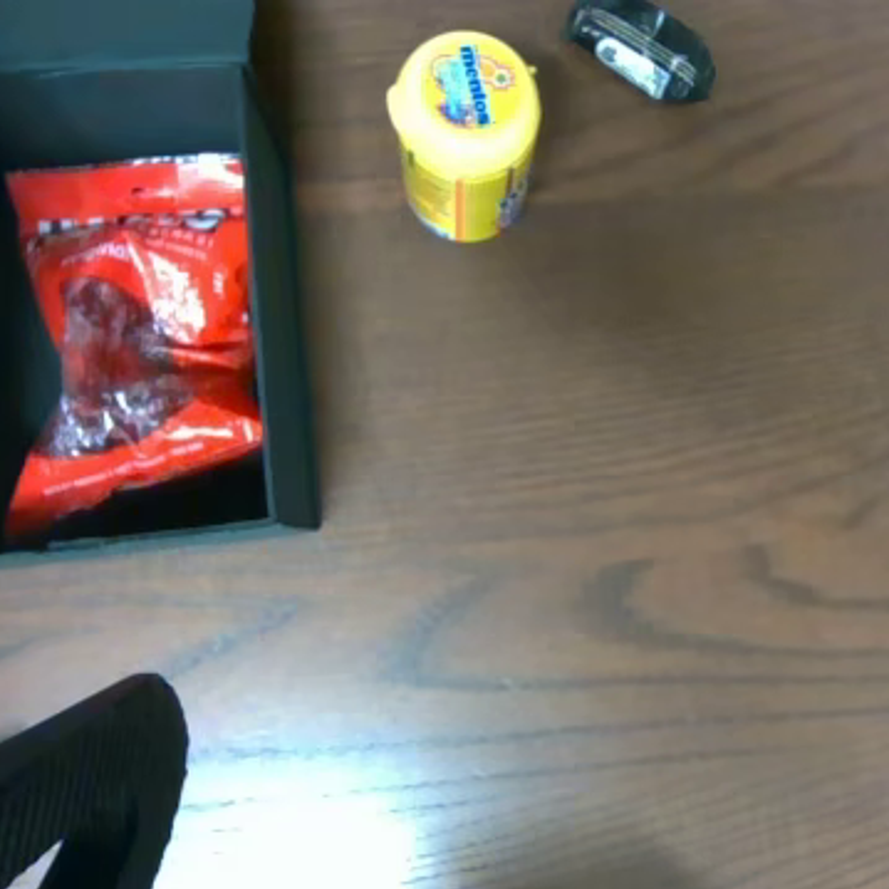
<question>Robot, how far forward along the gripper's axis is the red snack bag near (132, 226) from your fingertips?
a) 56.6 centimeters
b) 26.3 centimeters
c) 12.2 centimeters</question>
<answer>b</answer>
<question>Along the direction of approach, how far does the can near (461, 97) lie ahead of the tips?
a) 110.9 centimeters
b) 25.7 centimeters
c) 53.4 centimeters</question>
<answer>b</answer>
<question>Horizontal and vertical move so the jaws point at the red snack bag near (132, 226)?
a) 18.1 centimeters left, then 1.5 centimeters up
b) 18.1 centimeters right, then 1.5 centimeters up</question>
<answer>a</answer>
<question>Is the gripper more to the left than the can near (461, 97) is?
a) Yes
b) No</question>
<answer>b</answer>
<question>State the up/down offset of the can near (461, 97) from the gripper's pointing line in the gripper frame.
a) 6.4 centimeters up
b) 6.4 centimeters down</question>
<answer>a</answer>
